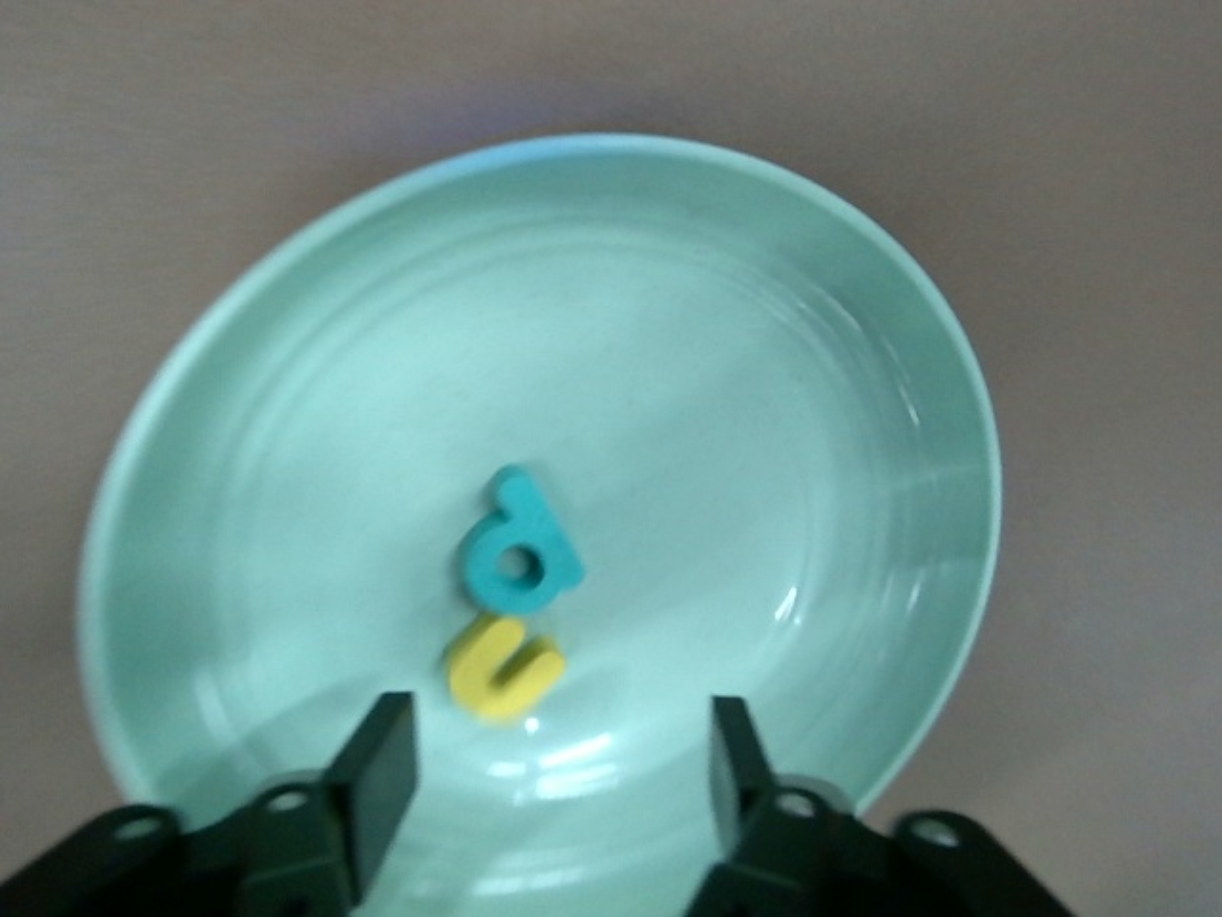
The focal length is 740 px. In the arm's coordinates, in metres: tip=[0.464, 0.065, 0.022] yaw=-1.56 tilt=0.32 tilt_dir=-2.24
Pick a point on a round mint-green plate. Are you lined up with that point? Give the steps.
Round mint-green plate: at (736, 390)
Spot straight below the gripper: (552, 685)
Gap right in the picture ≈ 0.047 m
Gap up in the picture ≈ 0.069 m
Picture right, in the arm's axes = (cos(yaw), sin(yaw)) = (cos(-1.56), sin(-1.56)) = (0.011, -1.000)
Picture up, in the arm's axes = (-sin(yaw), cos(yaw)) = (1.000, 0.011)
Move = gap right × picture right + gap up × picture up = 0.047 × (0.011, -1.000) + 0.069 × (1.000, 0.011) = (0.070, -0.046) m
Goal = tip + move = (0.464, 0.065) + (0.070, -0.046) = (0.534, 0.019) m
Distance to move = √(0.070² + (-0.046)²) = 0.084 m
Lined up (within 0.02 m)? 0.084 ≥ 0.02, so no
